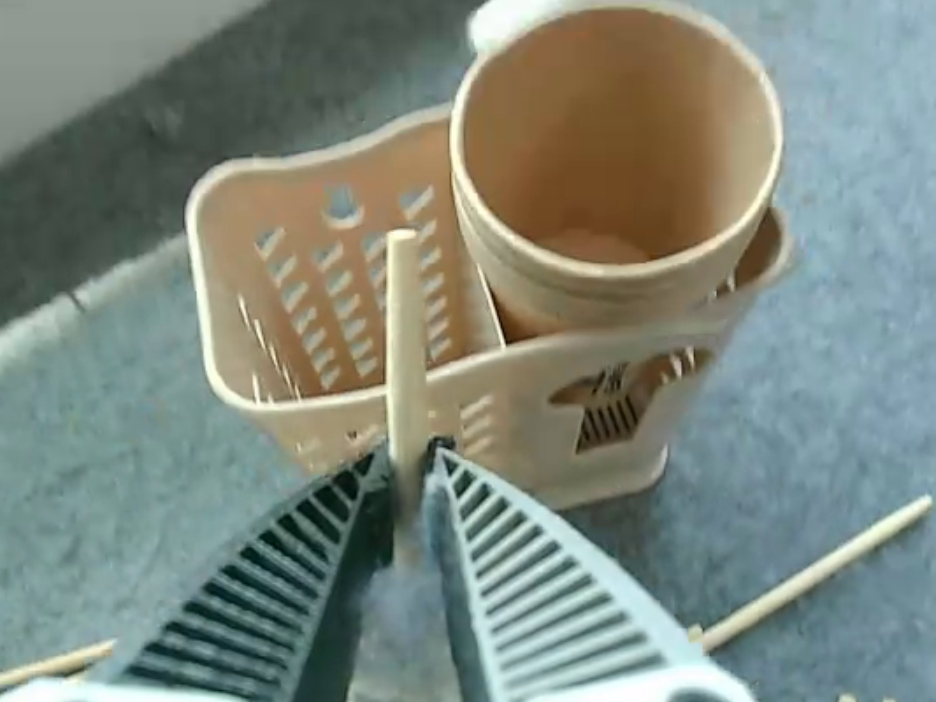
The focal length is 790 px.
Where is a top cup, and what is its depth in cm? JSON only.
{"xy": [619, 136], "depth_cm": 22.2}
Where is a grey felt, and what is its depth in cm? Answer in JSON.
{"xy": [44, 488], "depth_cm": 35.4}
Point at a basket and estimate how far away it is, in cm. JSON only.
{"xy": [571, 416], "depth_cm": 24.0}
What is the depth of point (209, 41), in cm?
46.7
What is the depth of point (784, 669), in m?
0.292
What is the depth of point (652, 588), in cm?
30.9
